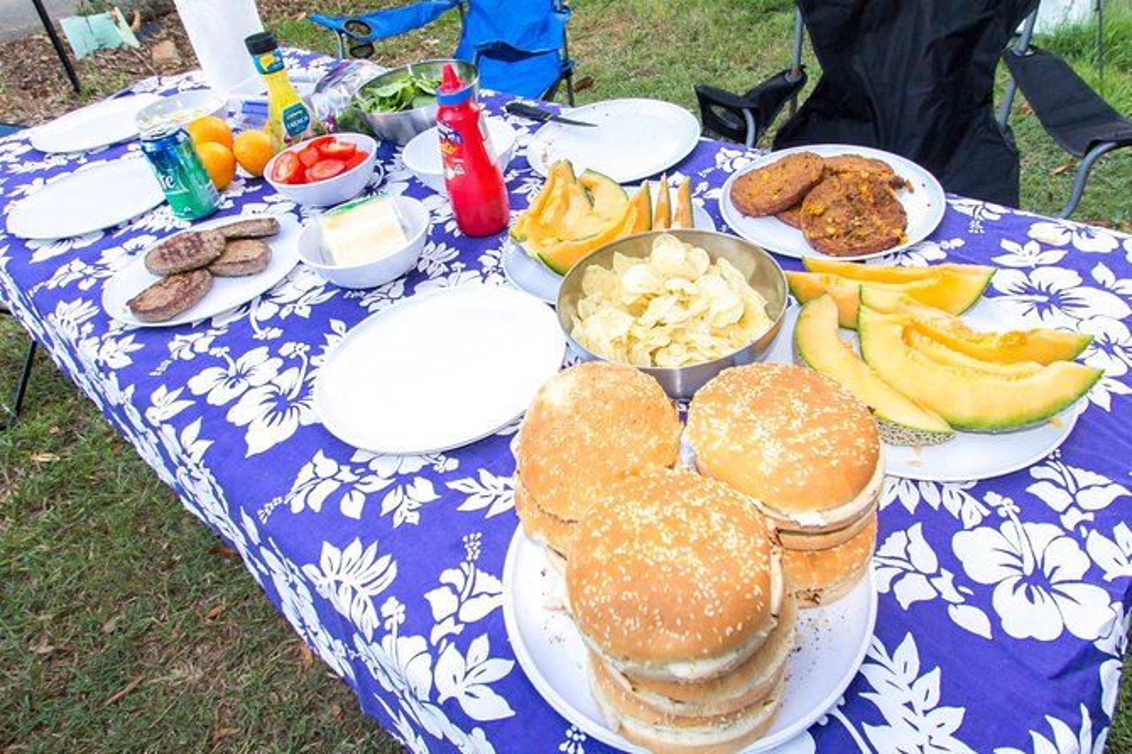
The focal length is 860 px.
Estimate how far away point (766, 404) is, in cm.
55.0
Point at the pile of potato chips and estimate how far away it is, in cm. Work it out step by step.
Position in the image: (668, 308)
Opposite edges: (578, 310), (766, 306)
Apparent span = √((766 - 578)² + (310 - 306)²) = 188 px
Physical span ≈ 16.2 cm
Depth = focal length × physical span / apparent span = 860 × 16.2 / 188 = 74.1 cm
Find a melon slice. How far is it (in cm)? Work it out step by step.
Position in the image: (968, 382)
Opposite edges: (862, 354), (1072, 403)
Apparent span = √((1072 - 862)² + (403 - 354)²) = 216 px
Physical span ≈ 15.9 cm
Depth = focal length × physical span / apparent span = 860 × 15.9 / 216 = 63.3 cm
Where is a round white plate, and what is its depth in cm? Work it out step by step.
Position in the image: (962, 445)
Opposite edges: (769, 350), (1046, 455)
Apparent span = √((1046 - 769)² + (455 - 350)²) = 296 px
Physical span ≈ 22.4 cm
Depth = focal length × physical span / apparent span = 860 × 22.4 / 296 = 65.1 cm
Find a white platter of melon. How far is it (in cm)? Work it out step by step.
Position in the image: (940, 367)
Opposite edges: (791, 289), (1072, 428)
Apparent span = √((1072 - 791)² + (428 - 289)²) = 313 px
Physical span ≈ 24.2 cm
Depth = focal length × physical span / apparent span = 860 × 24.2 / 313 = 66.5 cm
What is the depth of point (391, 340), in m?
0.835
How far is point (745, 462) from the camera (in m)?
0.529
